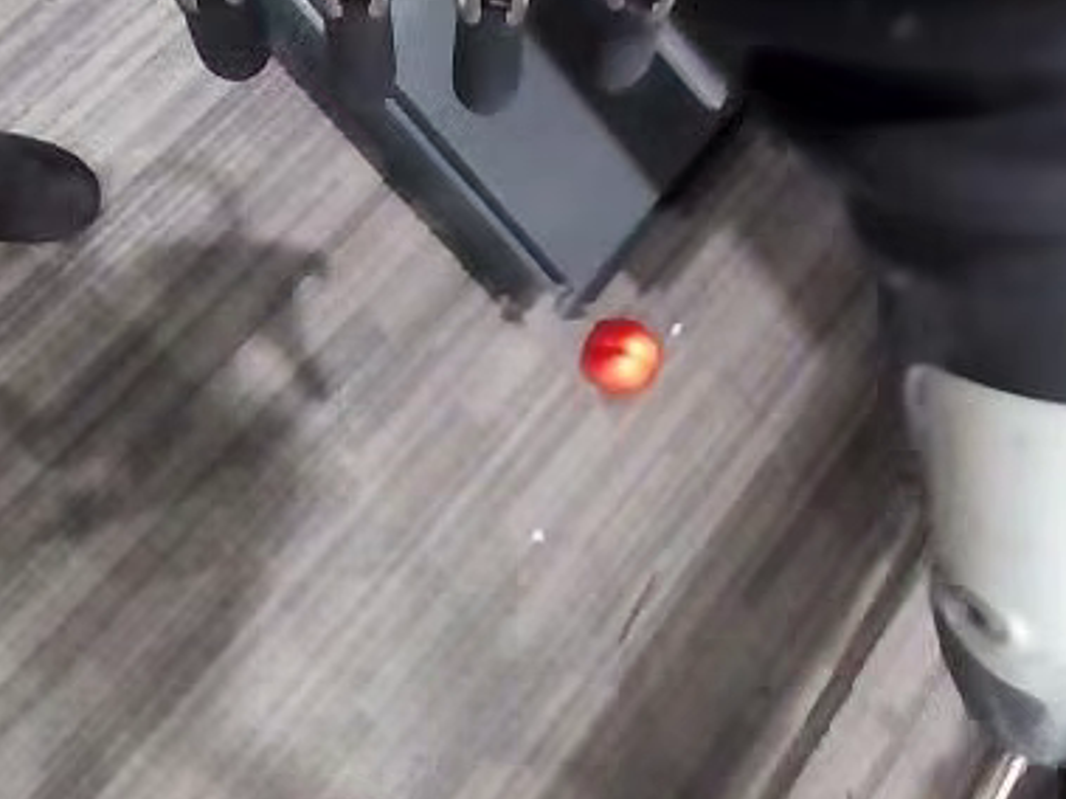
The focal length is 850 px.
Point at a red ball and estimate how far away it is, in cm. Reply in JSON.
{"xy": [620, 358], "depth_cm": 61.5}
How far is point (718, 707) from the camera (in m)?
0.713
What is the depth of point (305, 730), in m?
0.594
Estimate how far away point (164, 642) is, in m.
0.565
